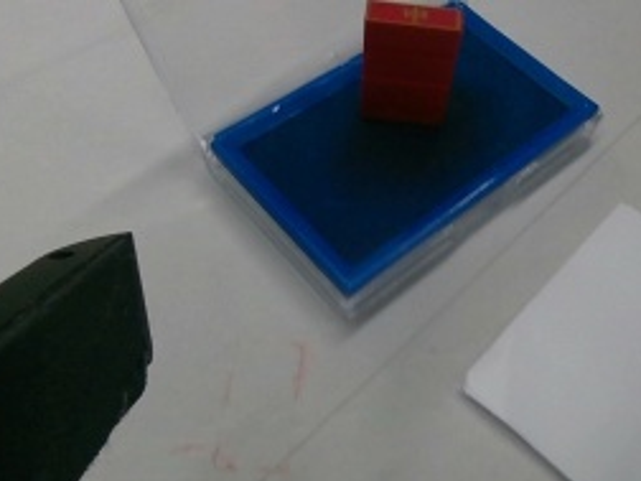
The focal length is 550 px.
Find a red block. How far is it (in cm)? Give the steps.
Pixel: (413, 34)
Endpoints: (363, 58), (454, 67)
Span in the image = √((454 − 363)² + (67 − 58)²) = 91 px
Physical span ≈ 3.2 cm
Distance from the camera = focal length × physical span ÷ span in the image = 550 × 3.2 ÷ 91 = 19.3 cm
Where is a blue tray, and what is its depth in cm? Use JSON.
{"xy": [359, 184], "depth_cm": 20.1}
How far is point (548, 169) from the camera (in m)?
0.22
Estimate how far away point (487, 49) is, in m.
0.23
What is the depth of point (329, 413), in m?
0.18
